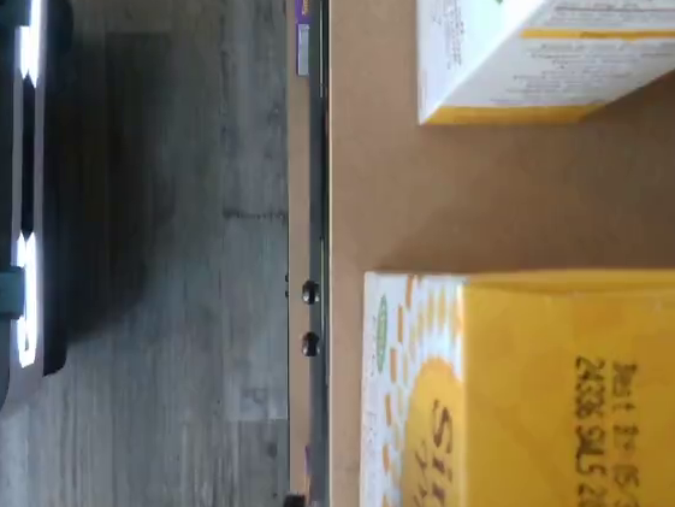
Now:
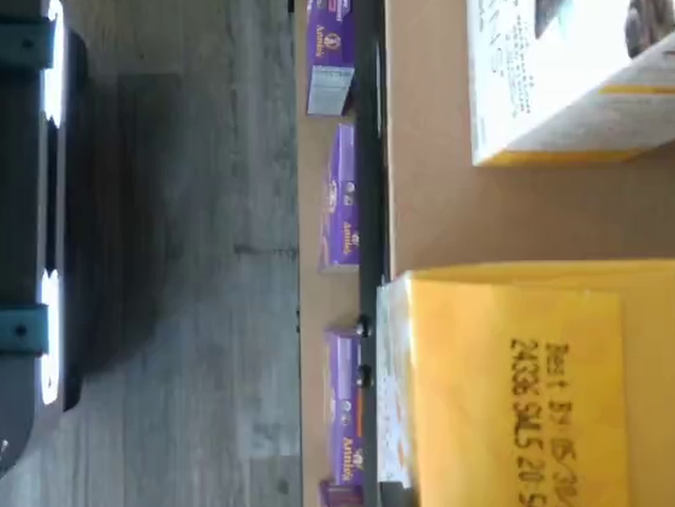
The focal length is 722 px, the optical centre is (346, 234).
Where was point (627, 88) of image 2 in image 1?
[551, 32]
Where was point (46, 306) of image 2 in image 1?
[21, 269]
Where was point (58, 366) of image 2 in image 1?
[36, 329]
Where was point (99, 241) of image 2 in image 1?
[86, 203]
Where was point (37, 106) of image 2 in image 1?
[12, 64]
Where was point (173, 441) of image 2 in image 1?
[162, 404]
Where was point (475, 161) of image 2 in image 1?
[421, 120]
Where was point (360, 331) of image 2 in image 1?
[306, 298]
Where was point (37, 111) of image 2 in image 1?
[12, 69]
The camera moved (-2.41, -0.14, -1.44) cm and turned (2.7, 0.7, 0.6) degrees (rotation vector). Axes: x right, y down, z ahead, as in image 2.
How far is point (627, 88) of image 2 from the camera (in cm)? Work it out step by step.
In image 1: (551, 32)
Lens distortion: small
With the camera's turn undone = (551, 32) rotated by (-2.7, -0.7, -0.6) degrees = (537, 67)
Shift in x = 537 - 627 = -90 px
Pixels from centre = 537 - 346 = 191 px
Depth = (focal length * move right - pixels from centre * move ahead) / shift = (722 * (-2.41) - 191 * (-1.44)) / (-90) = (-1740.02 - (-275.04)) / (-90) = -1464.98 / (-90) = 16.3 cm
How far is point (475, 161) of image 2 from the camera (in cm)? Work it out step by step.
In image 1: (421, 120)
Lens distortion: small
With the camera's turn undone = (421, 120) rotated by (-2.7, -0.7, -0.6) degrees = (411, 154)
Shift in x = 411 - 475 = -64 px
Pixels from centre = 411 - 346 = 65 px
Depth = (focal length * move right - pixels from centre * move ahead) / shift = (722 * (-2.41) - 65 * (-1.44)) / (-64) = (-1740.02 - (-93.6)) / (-64) = -1646.42 / (-64) = 25.7 cm
